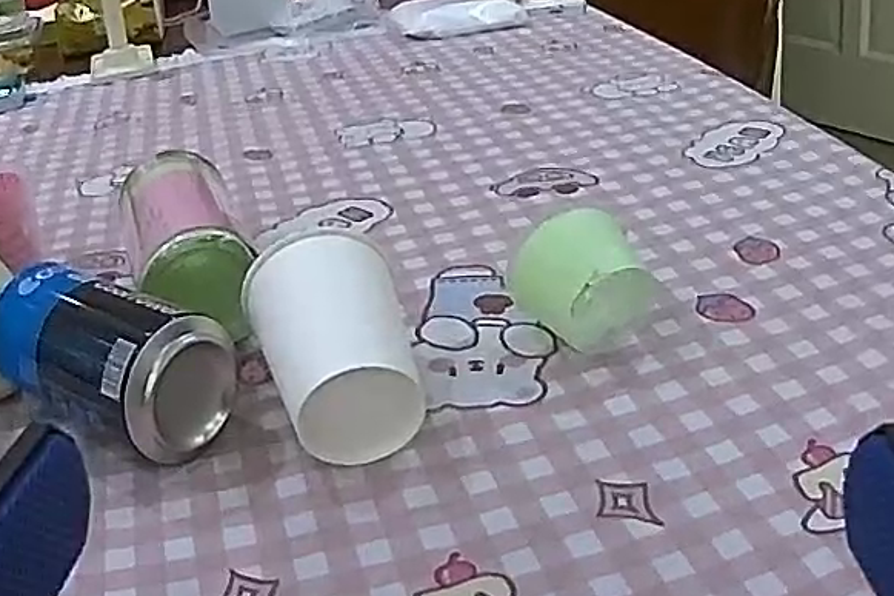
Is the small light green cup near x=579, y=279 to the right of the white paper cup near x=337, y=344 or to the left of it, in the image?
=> Right.
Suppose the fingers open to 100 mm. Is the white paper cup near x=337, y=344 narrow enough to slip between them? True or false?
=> True.
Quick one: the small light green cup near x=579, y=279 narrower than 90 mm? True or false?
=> True.
